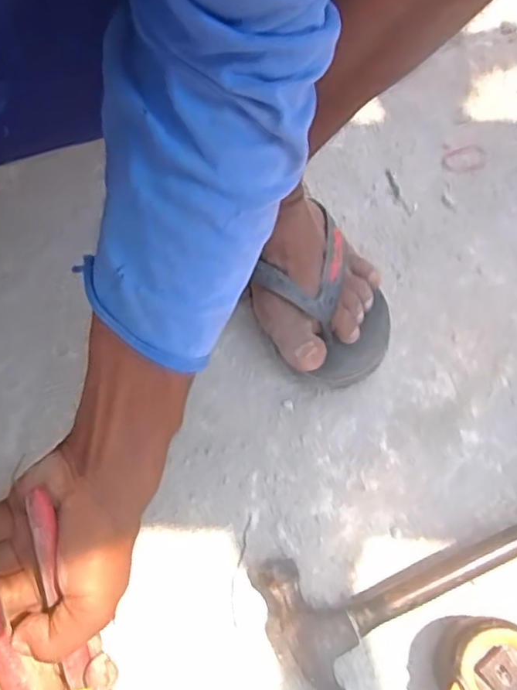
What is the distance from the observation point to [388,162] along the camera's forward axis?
0.58m

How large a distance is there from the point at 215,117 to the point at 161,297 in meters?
0.08

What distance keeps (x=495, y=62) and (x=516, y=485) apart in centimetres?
41.8

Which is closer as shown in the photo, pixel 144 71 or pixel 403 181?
pixel 144 71

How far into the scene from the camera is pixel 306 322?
1.536ft

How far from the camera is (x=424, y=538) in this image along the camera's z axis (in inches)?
17.76

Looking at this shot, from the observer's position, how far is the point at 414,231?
21.91 inches

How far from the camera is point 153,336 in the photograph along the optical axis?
0.944 ft

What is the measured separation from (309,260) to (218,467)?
174 millimetres

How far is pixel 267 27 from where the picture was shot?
22.0cm

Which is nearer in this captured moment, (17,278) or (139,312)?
(139,312)

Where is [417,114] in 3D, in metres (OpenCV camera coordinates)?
(0.148, -0.215, 0.603)

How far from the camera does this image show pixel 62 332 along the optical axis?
19.97 inches

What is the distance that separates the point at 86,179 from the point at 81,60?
10.86 inches

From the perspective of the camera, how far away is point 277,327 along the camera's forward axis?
464mm

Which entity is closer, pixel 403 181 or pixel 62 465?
pixel 62 465

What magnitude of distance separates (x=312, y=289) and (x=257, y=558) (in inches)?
8.03

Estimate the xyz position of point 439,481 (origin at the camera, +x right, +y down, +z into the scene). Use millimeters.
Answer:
(137, 104, 470)

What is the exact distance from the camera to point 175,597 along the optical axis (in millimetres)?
422

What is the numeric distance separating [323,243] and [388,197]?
11.1cm

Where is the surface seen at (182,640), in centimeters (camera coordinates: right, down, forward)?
(-5.3, 20.6, 41.2)

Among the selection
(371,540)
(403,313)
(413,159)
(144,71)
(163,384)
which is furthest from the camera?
(413,159)

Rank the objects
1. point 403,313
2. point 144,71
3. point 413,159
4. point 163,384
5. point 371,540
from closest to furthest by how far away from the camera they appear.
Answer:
point 144,71 < point 163,384 < point 371,540 < point 403,313 < point 413,159
